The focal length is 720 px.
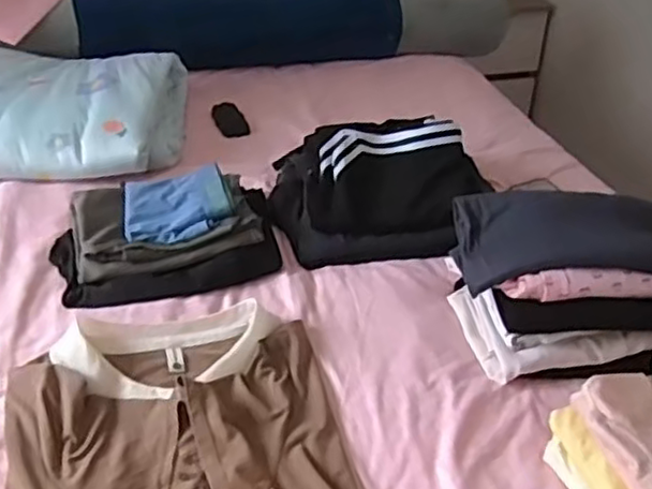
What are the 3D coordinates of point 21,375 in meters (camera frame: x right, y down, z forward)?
(-0.322, 0.135, 0.821)

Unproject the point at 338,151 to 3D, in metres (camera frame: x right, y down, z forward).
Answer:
(0.021, -0.144, 1.080)

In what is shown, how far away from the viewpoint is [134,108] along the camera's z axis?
3.937ft

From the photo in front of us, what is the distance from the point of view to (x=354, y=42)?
1.637 metres

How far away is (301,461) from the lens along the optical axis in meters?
0.761

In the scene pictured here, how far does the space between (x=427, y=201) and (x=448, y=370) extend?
0.921ft

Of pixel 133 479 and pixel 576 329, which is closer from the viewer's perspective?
pixel 133 479

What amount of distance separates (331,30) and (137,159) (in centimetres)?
65.7

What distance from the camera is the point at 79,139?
3.812 feet

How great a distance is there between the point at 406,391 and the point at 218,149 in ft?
2.142

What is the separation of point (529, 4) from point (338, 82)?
1020 millimetres

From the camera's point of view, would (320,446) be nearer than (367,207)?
Yes

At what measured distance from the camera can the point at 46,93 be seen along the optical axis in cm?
123.6

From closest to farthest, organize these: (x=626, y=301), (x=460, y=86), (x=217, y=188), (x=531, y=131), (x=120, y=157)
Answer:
(x=626, y=301) < (x=217, y=188) < (x=120, y=157) < (x=531, y=131) < (x=460, y=86)

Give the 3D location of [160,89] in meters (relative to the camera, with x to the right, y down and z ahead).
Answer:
(-0.287, -0.275, 1.256)

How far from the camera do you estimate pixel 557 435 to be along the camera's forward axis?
0.782 m

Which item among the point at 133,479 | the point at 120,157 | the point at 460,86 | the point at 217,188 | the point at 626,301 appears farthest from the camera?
the point at 460,86

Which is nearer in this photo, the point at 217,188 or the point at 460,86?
the point at 217,188

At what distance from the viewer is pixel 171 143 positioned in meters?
1.250

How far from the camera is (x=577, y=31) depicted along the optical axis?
2.160 m

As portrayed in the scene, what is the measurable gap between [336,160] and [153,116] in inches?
13.91

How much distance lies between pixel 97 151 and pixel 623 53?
1.611 m

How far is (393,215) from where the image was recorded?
41.41 inches
